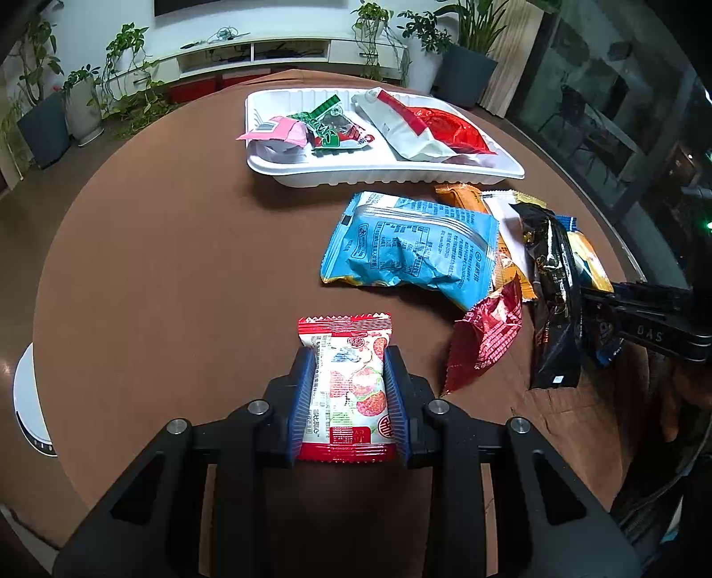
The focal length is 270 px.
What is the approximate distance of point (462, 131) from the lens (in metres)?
0.272

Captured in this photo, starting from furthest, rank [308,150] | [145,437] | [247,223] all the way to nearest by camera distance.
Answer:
[308,150] → [247,223] → [145,437]

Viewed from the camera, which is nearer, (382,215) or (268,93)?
(382,215)

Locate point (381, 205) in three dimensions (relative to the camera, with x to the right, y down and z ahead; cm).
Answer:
(2.7, -6.4, 20.3)

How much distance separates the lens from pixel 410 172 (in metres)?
0.230

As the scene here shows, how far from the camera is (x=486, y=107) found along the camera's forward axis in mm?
2088

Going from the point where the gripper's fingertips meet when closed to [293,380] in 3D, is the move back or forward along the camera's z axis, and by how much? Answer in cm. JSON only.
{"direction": "back", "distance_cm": 4.0}

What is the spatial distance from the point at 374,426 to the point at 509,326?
0.380 feet

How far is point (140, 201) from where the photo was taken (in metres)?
0.205

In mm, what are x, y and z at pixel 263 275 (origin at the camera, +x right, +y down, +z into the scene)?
(-57, -9, 182)

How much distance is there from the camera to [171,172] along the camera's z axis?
231 millimetres

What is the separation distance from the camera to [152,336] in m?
0.142

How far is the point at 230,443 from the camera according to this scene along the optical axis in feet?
0.192

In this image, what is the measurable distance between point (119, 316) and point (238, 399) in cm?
10.7

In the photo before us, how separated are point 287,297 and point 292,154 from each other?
16.0cm

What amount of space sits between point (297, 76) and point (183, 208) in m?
0.392

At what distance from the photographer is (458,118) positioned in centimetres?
28.2

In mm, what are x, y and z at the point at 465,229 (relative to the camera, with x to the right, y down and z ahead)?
(86, -43, 183)

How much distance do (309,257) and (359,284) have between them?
4.2 centimetres

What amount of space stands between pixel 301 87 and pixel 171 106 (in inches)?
72.98

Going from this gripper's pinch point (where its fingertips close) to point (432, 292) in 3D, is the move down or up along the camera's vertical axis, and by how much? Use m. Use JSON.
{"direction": "up", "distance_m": 0.032}

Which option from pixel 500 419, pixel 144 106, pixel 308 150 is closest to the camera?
pixel 500 419

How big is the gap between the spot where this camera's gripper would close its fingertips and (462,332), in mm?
64

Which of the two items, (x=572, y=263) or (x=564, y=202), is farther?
(x=564, y=202)

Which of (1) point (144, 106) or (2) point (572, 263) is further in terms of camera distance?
(1) point (144, 106)

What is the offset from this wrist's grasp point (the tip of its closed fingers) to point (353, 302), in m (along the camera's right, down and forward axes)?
(0.005, -0.026, 0.050)

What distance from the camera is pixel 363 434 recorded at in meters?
0.094
